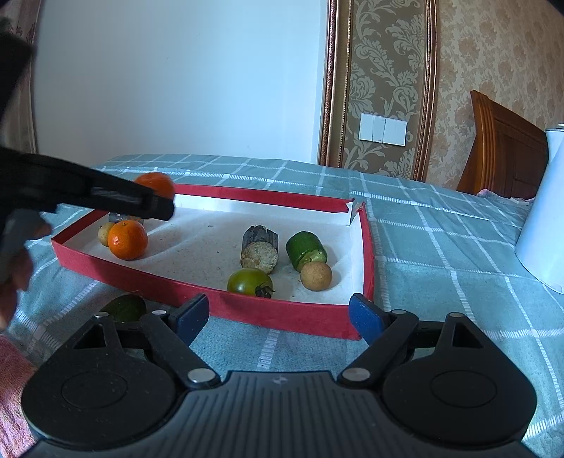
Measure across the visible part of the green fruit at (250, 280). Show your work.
Physical size ≈ 3.3 cm
Edge pixels: (229, 278), (272, 284)
Size in pixels = sqrt((272 - 229)^2 + (284 - 278)^2) = 43 px
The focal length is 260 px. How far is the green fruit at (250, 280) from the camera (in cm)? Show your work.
Distance from the camera = focal length * physical size / size in pixels = 260 * 3.3 / 43 = 20.0 cm
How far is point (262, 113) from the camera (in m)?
0.812
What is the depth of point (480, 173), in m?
0.760
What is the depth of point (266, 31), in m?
0.677
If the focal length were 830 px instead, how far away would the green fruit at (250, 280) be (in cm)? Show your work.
Distance from the camera = focal length * physical size / size in pixels = 830 * 3.3 / 43 = 63.7 cm
